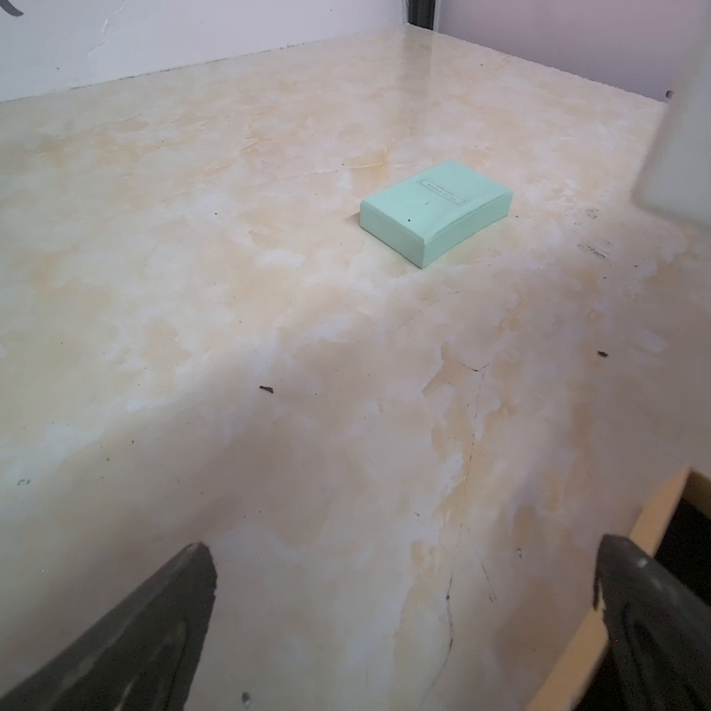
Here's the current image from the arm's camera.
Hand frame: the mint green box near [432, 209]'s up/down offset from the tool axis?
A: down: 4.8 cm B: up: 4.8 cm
B
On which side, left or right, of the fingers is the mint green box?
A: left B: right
B
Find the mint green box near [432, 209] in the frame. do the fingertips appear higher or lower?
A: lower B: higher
A
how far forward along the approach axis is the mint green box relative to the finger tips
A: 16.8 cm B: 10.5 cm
A
